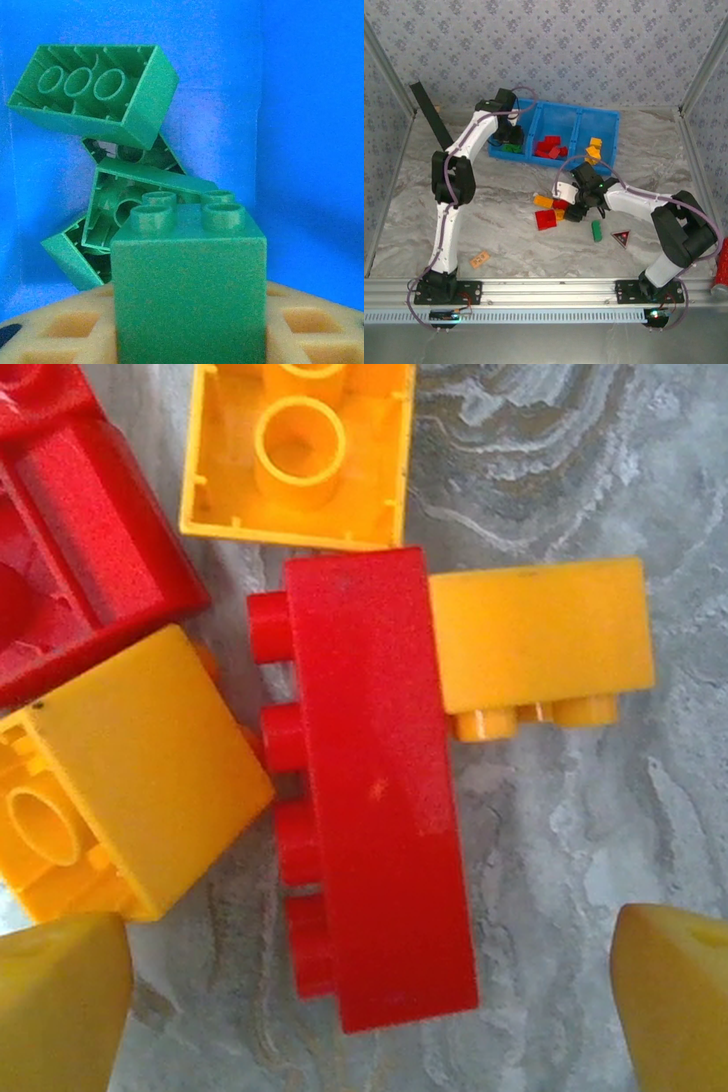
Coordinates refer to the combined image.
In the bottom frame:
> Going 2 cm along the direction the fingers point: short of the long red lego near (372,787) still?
No.
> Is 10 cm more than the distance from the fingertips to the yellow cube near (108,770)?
Yes.
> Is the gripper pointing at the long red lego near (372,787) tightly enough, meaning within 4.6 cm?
Yes.
